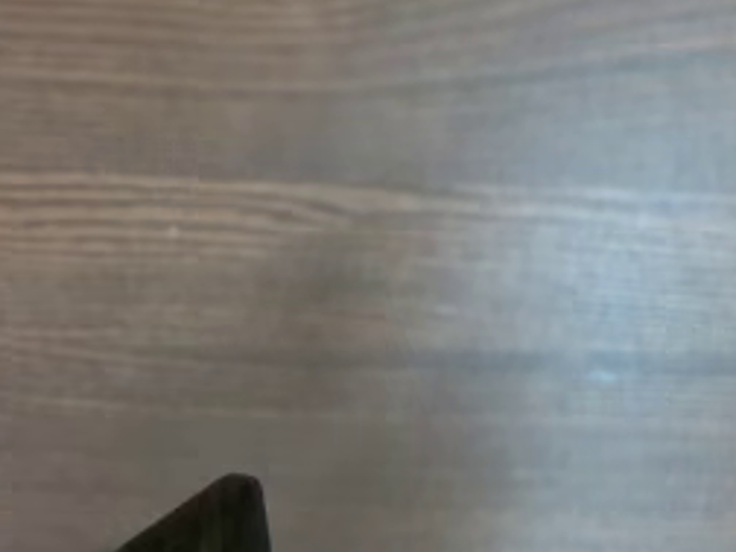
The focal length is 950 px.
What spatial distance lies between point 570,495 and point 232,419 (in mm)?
148

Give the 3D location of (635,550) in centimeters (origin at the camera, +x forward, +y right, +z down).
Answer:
(40.8, 11.6, 12.0)

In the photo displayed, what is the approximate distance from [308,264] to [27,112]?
5.41 inches

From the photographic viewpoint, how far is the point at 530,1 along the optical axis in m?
0.42

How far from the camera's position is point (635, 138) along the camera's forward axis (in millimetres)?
415

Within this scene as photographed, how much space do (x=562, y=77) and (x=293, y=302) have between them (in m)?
0.15

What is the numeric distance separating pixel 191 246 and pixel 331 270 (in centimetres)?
6.0

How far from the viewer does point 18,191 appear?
443 millimetres

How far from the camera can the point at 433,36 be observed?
1.400 ft

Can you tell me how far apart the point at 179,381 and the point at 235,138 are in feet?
0.35

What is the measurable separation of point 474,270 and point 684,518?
14.3 centimetres

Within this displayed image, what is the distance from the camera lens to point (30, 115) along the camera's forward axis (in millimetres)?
444

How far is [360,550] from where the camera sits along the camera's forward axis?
1.381 feet

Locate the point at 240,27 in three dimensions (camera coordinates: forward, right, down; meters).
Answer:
(0.436, -0.055, -0.111)

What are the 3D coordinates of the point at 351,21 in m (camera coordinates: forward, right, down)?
(0.431, -0.006, -0.114)

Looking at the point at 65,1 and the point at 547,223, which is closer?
the point at 547,223

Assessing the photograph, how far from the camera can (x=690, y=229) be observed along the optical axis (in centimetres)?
41.0

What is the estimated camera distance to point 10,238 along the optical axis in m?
0.44

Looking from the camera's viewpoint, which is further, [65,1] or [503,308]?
[65,1]

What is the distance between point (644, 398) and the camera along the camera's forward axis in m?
0.41
